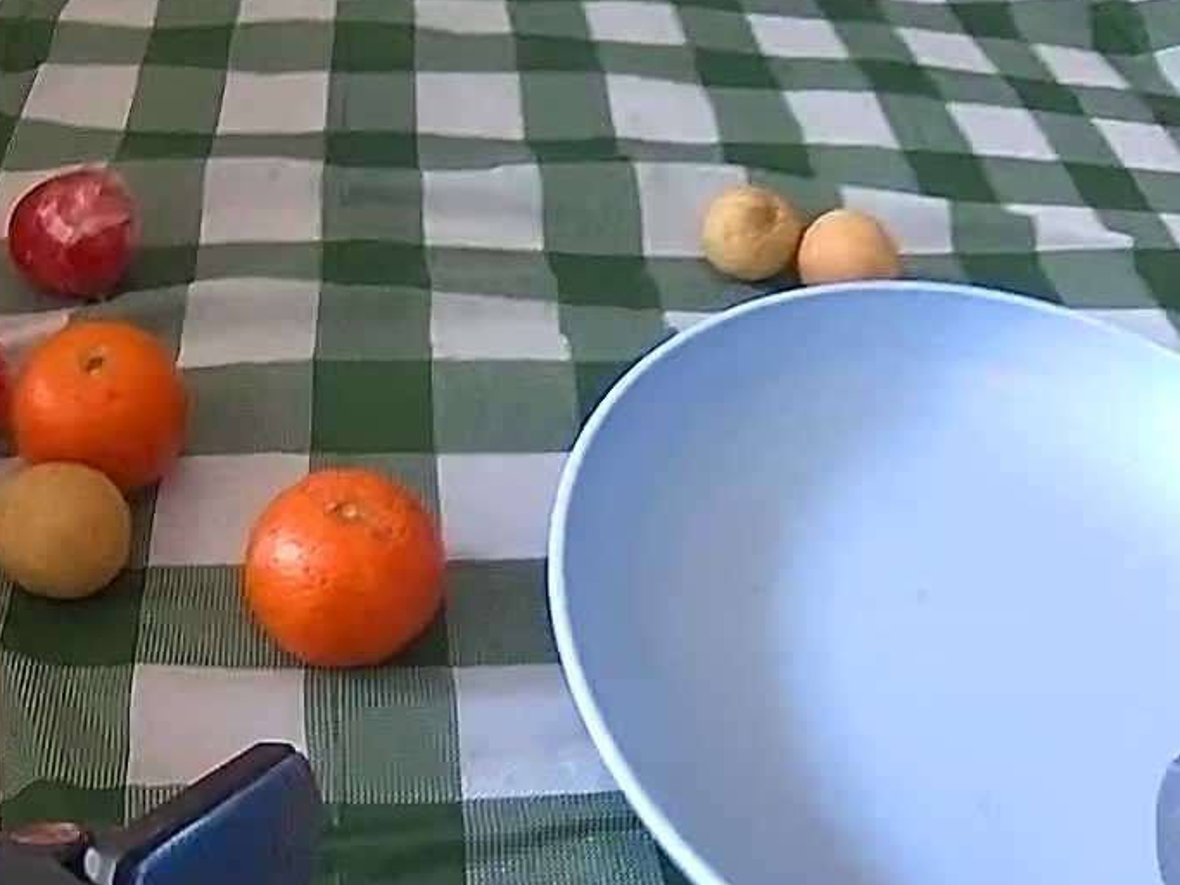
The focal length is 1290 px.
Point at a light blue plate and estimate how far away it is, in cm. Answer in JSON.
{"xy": [909, 573], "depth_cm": 28.0}
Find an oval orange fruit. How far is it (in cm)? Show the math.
Position in the image: (342, 564)
Endpoints: (242, 568), (443, 568)
Size in pixels = 443 - 242 = 201 px
Real size: about 3.8 cm
Depth = focal length * real size / size in pixels = 1290 * 3.8 / 201 = 24.4 cm
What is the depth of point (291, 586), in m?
0.221
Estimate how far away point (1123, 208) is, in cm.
42.4
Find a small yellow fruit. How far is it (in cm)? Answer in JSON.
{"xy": [54, 524], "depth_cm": 21.9}
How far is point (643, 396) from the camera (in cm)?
26.9
